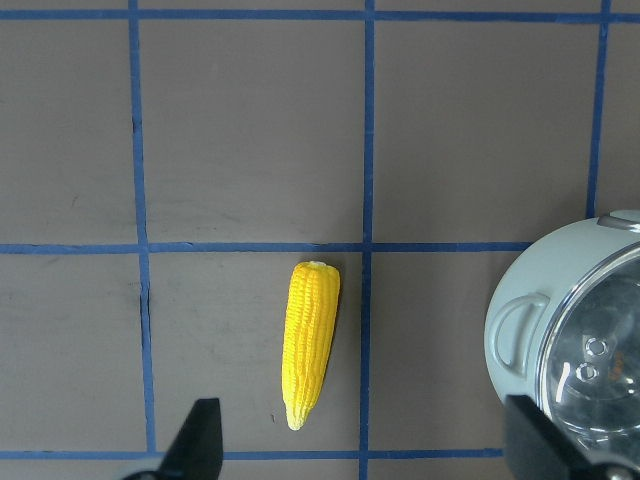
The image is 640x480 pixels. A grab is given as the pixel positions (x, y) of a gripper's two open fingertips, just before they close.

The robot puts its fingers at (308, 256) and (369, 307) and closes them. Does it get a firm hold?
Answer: No

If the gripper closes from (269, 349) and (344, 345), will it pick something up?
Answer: Yes

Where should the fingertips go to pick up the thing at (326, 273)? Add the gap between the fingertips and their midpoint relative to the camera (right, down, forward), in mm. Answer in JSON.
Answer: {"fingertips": [[275, 335], [339, 344]], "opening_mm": 70, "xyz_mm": [-18, 108, 496]}

